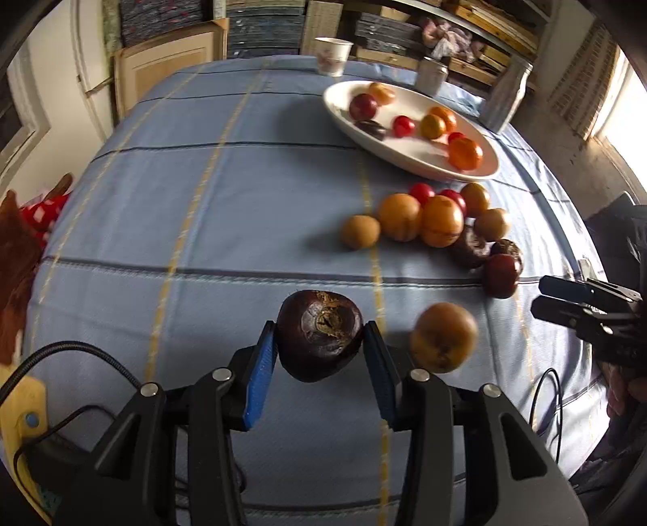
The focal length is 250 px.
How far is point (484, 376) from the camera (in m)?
0.152
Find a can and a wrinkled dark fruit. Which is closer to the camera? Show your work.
Can: at (432, 73), depth ≈ 37.6 cm
Wrinkled dark fruit: at (320, 325), depth ≈ 11.1 cm
Comparison: 11.1 < 37.6
Closer to the camera: wrinkled dark fruit
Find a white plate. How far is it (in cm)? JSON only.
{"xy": [432, 152], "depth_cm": 27.4}
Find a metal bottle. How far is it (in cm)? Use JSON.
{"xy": [497, 110], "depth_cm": 36.1}
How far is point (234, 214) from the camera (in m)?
0.198
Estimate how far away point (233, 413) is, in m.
0.062
